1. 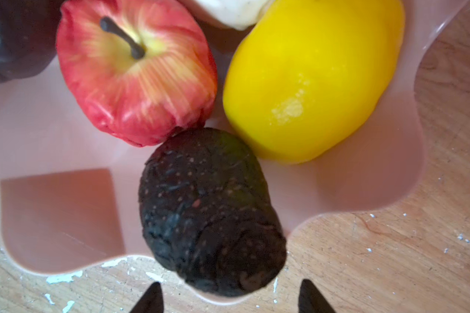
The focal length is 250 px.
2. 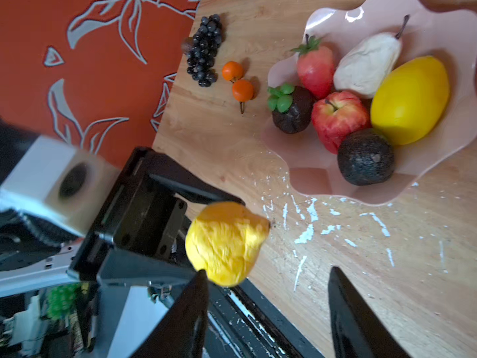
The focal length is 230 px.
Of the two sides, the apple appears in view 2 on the right.
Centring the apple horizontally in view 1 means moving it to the right.
